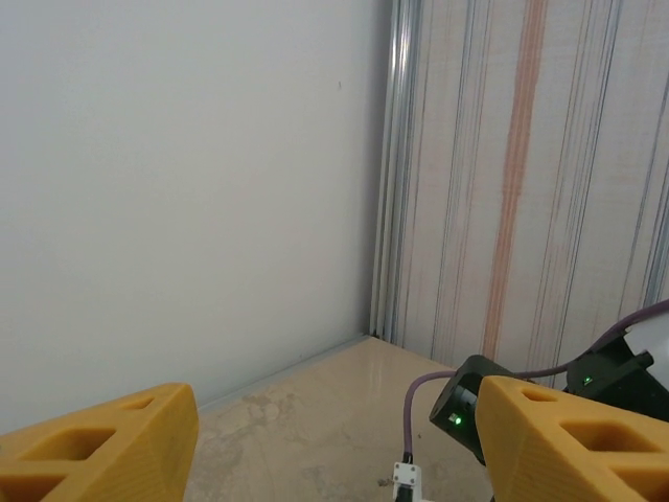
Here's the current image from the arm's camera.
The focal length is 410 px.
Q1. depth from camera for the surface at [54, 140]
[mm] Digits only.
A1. 486

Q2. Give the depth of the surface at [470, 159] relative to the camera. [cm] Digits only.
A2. 77.1

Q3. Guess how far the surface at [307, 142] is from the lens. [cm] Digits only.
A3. 77.4

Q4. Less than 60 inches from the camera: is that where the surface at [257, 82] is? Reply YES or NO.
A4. YES

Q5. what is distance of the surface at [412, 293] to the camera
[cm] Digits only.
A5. 89.6

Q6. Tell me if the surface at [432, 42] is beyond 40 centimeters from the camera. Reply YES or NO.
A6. YES

